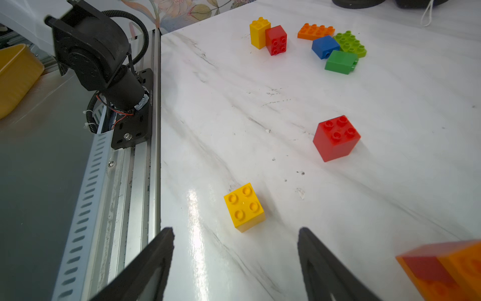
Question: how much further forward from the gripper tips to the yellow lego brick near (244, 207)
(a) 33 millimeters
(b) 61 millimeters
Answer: (b) 61 millimeters

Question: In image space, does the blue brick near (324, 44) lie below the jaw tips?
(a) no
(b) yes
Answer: (a) no

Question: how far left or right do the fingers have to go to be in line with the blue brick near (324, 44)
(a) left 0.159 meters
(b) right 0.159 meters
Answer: (b) right 0.159 meters

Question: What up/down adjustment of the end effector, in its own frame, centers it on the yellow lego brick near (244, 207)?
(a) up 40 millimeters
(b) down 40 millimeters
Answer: (b) down 40 millimeters

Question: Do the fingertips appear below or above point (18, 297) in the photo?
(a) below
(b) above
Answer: (b) above

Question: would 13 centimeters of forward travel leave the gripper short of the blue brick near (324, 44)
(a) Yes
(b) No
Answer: (a) Yes

